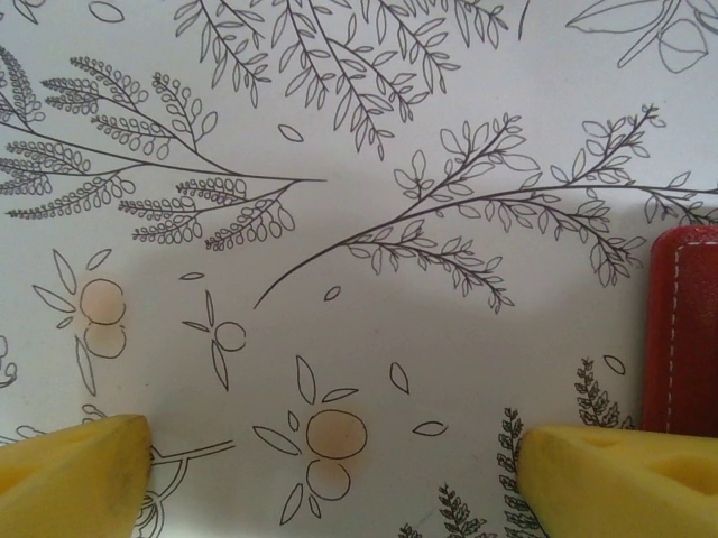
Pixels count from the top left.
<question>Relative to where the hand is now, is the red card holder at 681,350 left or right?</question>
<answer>right</answer>
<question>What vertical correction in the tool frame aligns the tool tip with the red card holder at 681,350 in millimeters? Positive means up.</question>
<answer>24</answer>
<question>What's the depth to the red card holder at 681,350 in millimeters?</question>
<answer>79</answer>
